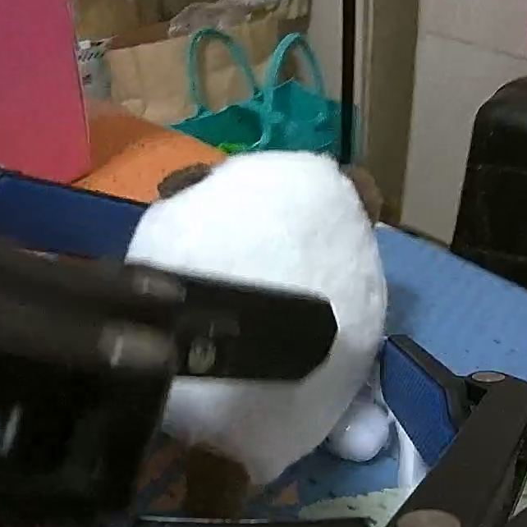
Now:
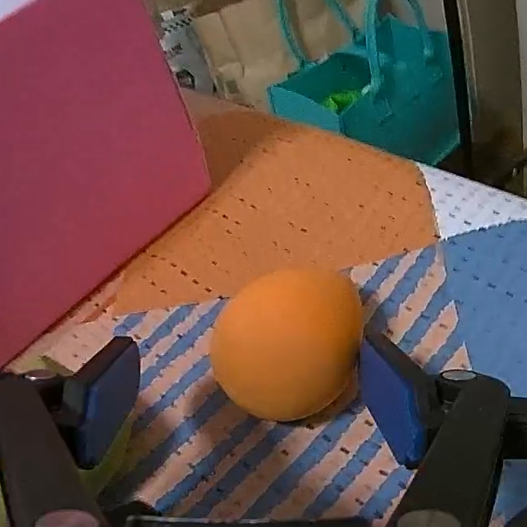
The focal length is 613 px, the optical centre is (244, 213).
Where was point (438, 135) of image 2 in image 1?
hidden
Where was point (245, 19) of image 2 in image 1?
[155, 58]
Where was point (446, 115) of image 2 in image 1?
hidden
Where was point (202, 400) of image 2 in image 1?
hidden
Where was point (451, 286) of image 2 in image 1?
hidden
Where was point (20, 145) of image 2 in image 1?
out of view
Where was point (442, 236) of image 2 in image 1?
hidden
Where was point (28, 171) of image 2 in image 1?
out of view
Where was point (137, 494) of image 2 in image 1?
out of view
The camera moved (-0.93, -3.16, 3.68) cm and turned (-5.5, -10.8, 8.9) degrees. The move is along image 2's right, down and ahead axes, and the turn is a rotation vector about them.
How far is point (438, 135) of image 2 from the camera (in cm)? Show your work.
Same point in image 1: hidden, so can't triangulate
Depth by eye ≈ 95.1 cm
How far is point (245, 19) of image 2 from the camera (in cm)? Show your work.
Same point in image 1: (155, 58)
Lens distortion: too large to triangulate
Depth by eye ≈ 97.9 cm
